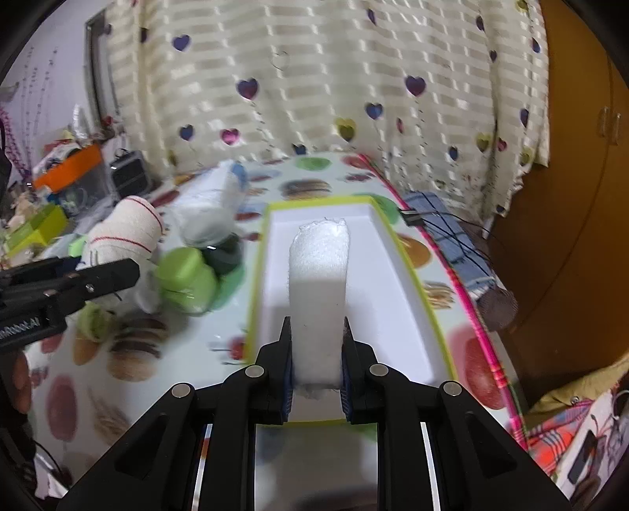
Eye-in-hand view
Which is farther from the spot the photo was taken from, the point at [440, 189] or the white foam block at [319, 283]?
The point at [440, 189].
Which is farther from the spot the photo was taken from, the point at [208, 189] or the point at [127, 401]?
The point at [208, 189].
Which is farther from the spot the photo was taken from, the point at [409, 347] or the point at [393, 243]?
The point at [393, 243].
Which is farther from the spot the photo was taken from, the green lidded jar at [187, 279] or the point at [118, 274]?
The green lidded jar at [187, 279].
distance camera the point at [383, 70]
A rough figure will do. Write numbers in words.
Four hundred forty-two millimetres.
Any idea how far the white foam block at [319, 283] is from the green lidded jar at [187, 279]? A rough figure will do. Write numbers in words.
One hundred sixty-nine millimetres.
